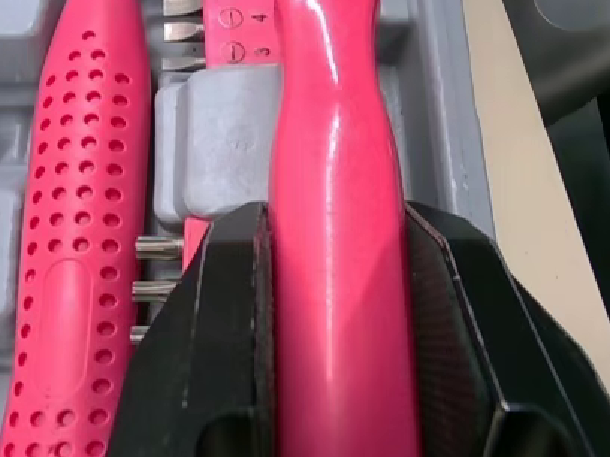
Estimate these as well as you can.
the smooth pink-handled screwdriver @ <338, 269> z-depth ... 8.2 cm.
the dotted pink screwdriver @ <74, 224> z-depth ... 9.7 cm.
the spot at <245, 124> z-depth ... 10.1 cm.
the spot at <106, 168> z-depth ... 10.2 cm.
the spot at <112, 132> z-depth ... 10.4 cm.
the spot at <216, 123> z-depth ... 10.2 cm.
